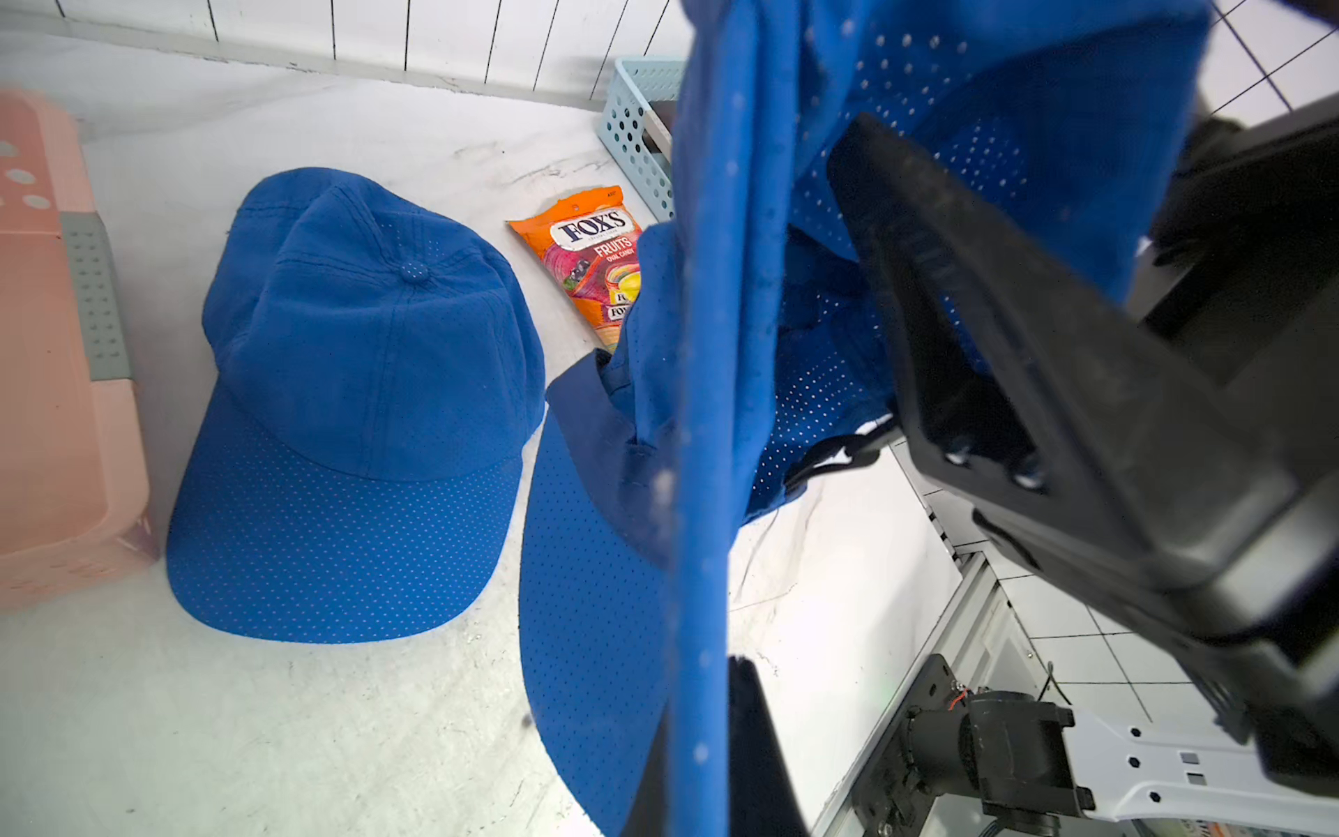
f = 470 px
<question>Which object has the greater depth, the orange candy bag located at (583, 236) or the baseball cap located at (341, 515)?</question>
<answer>the orange candy bag</answer>
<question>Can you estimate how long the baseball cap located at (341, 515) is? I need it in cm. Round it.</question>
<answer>About 24 cm, I think.</answer>
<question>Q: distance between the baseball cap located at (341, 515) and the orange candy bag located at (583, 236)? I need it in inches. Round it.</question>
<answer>11 in</answer>
